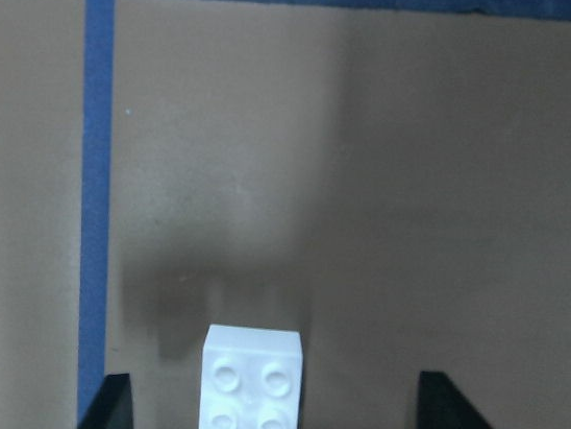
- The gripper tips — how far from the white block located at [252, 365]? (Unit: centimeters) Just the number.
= 1.1
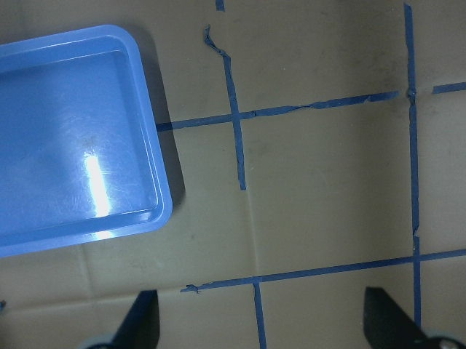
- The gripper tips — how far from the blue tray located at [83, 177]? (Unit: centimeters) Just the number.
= 38.2
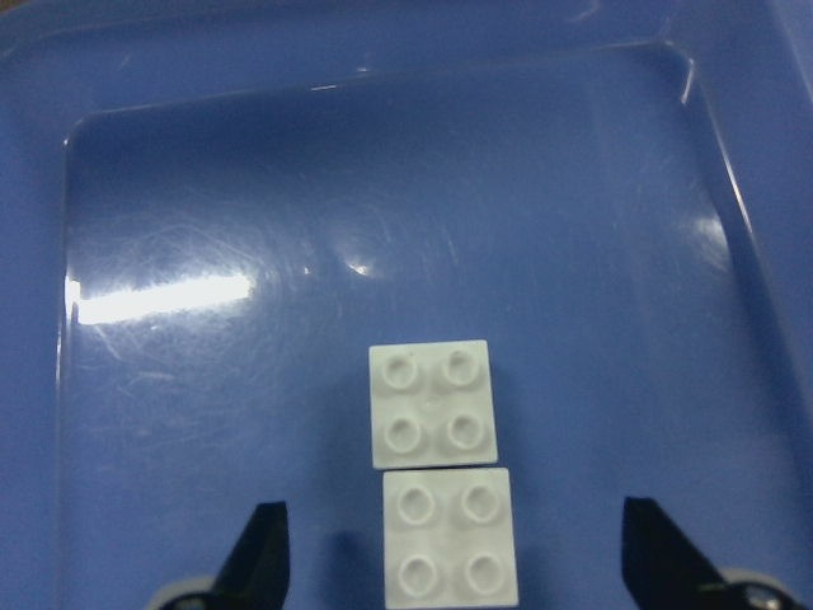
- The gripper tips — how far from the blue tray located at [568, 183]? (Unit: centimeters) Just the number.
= 11.1
